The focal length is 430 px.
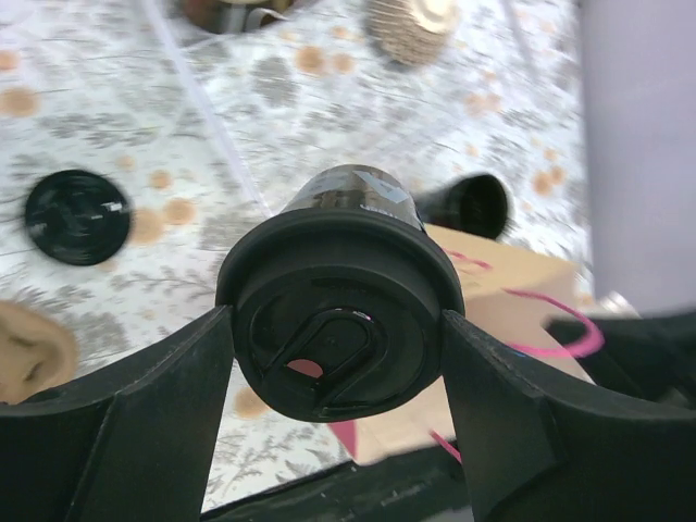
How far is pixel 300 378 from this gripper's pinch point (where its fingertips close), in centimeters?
2.7

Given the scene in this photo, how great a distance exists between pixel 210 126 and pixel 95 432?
469 millimetres

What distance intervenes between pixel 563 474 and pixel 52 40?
0.538m

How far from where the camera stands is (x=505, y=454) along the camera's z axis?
8.8 centimetres

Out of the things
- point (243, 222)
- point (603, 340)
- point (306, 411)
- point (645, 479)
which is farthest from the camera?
point (243, 222)

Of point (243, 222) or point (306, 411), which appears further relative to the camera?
point (243, 222)

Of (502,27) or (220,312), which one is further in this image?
(502,27)

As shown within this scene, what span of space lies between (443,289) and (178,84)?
0.440 metres

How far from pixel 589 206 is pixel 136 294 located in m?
0.755

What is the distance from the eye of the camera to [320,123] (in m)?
0.539

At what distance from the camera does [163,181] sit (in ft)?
1.522

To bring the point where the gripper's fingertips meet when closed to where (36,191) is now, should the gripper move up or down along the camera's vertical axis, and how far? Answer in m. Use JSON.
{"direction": "up", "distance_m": 0.082}

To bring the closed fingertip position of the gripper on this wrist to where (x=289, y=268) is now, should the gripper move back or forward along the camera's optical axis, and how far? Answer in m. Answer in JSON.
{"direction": "back", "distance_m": 0.021}

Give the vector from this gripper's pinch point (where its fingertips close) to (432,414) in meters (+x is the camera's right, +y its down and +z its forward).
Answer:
(0.060, 0.076, 0.118)

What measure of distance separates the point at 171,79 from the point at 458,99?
0.398m

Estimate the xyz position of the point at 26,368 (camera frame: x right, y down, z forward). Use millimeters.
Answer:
(-292, 96, 393)

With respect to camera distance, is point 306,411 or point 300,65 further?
point 300,65

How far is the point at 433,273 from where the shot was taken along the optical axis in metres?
0.140

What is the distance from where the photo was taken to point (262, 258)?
13.8cm

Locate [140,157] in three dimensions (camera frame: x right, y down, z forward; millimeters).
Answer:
(-213, -115, 454)

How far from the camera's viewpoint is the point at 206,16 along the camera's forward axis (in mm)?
423

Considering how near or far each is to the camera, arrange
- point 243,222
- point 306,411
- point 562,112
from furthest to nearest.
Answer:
point 562,112 > point 243,222 > point 306,411

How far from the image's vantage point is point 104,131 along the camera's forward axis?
43.9cm

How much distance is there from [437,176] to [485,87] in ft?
0.553

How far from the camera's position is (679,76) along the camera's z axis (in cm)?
64.7

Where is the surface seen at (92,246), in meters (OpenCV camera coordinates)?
(-0.237, -0.018, 0.407)

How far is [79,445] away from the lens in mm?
61
